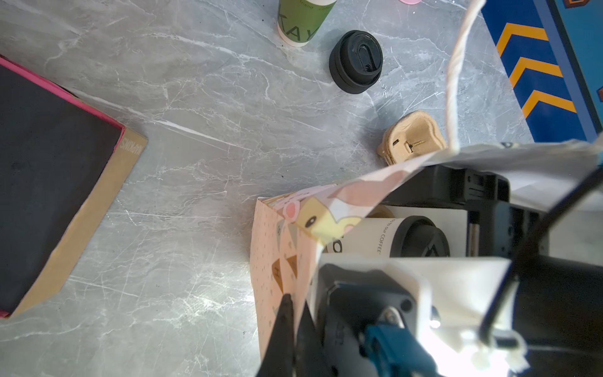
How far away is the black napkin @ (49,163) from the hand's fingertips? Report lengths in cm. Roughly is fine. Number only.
30

